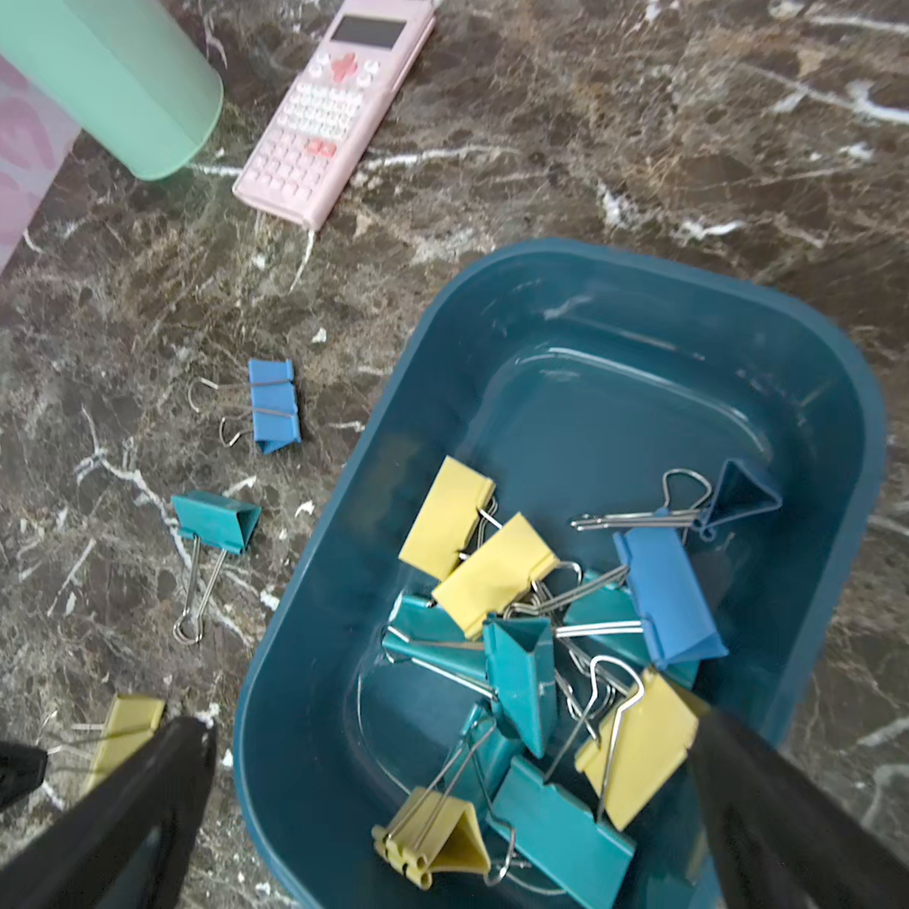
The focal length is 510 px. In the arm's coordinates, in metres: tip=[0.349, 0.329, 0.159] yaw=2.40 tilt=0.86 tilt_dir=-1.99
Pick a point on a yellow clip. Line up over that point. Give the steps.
Yellow clip: at (462, 490)
Going straight down, the gripper lands at: (549, 696)
Gap right in the picture ≈ -0.036 m
Gap up in the picture ≈ 0.082 m
Picture right, in the arm's axes = (cos(yaw), sin(yaw)) = (cos(2.40), sin(2.40)) = (-0.737, 0.675)
Picture up, in the arm's axes = (-sin(yaw), cos(yaw)) = (-0.675, -0.737)
Move = gap right × picture right + gap up × picture up = -0.036 × (-0.737, 0.675) + 0.082 × (-0.675, -0.737) = (-0.029, -0.085) m
Goal = tip + move = (0.349, 0.329) + (-0.029, -0.085) = (0.320, 0.244) m
Length of the move = √((-0.029)² + (-0.085)²) = 0.090 m
Lined up already (within 0.02 m)? 0.090 ≥ 0.02, so no
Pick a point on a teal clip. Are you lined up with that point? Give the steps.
Teal clip: at (573, 847)
Going straight down, the gripper lands at: (549, 696)
Gap right in the picture ≈ 0.005 m
Gap up in the picture ≈ -0.048 m
Picture right, in the arm's axes = (cos(yaw), sin(yaw)) = (cos(2.40), sin(2.40)) = (-0.737, 0.675)
Picture up, in the arm's axes = (-sin(yaw), cos(yaw)) = (-0.675, -0.737)
Move = gap right × picture right + gap up × picture up = 0.005 × (-0.737, 0.675) + (-0.048) × (-0.675, -0.737) = (0.029, 0.039) m
Goal = tip + move = (0.349, 0.329) + (0.029, 0.039) = (0.378, 0.368) m
Length of the move = √(0.029² + 0.039²) = 0.049 m
Lined up (within 0.02 m)? 0.049 ≥ 0.02, so no
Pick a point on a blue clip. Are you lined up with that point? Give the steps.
Blue clip: at (270, 376)
Going straight down, the gripper lands at: (549, 696)
Gap right in the picture ≈ -0.158 m
Gap up in the picture ≈ 0.159 m
Picture right, in the arm's axes = (cos(yaw), sin(yaw)) = (cos(2.40), sin(2.40)) = (-0.737, 0.675)
Picture up, in the arm's axes = (-sin(yaw), cos(yaw)) = (-0.675, -0.737)
Move = gap right × picture right + gap up × picture up = -0.158 × (-0.737, 0.675) + 0.159 × (-0.675, -0.737) = (0.009, -0.224) m
Goal = tip + move = (0.349, 0.329) + (0.009, -0.224) = (0.358, 0.105) m
Length of the move = √(0.009² + (-0.224)²) = 0.224 m
Lined up (within 0.02 m)? 0.224 ≥ 0.02, so no
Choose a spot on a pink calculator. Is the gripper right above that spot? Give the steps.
Pink calculator: at (336, 102)
Going straight down, the gripper lands at: (549, 696)
Gap right in the picture ≈ -0.121 m
Gap up in the picture ≈ 0.339 m
Picture right, in the arm's axes = (cos(yaw), sin(yaw)) = (cos(2.40), sin(2.40)) = (-0.737, 0.675)
Picture up, in the arm's axes = (-sin(yaw), cos(yaw)) = (-0.675, -0.737)
Move = gap right × picture right + gap up × picture up = -0.121 × (-0.737, 0.675) + 0.339 × (-0.675, -0.737) = (-0.140, -0.332) m
Goal = tip + move = (0.349, 0.329) + (-0.140, -0.332) = (0.209, -0.003) m
Length of the move = √((-0.140)² + (-0.332)²) = 0.360 m
Lined up (within 0.02 m)? 0.360 ≥ 0.02, so no
